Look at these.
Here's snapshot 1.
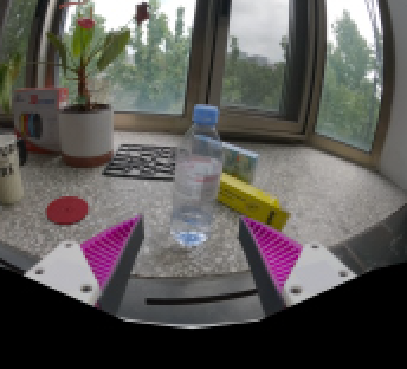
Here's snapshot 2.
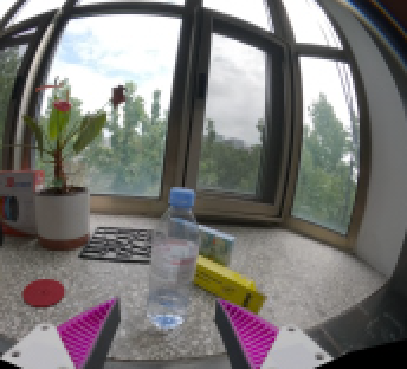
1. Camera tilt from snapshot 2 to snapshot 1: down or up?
Down
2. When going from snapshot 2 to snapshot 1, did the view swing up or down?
Down
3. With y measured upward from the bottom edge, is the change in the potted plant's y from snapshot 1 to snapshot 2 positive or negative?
Negative
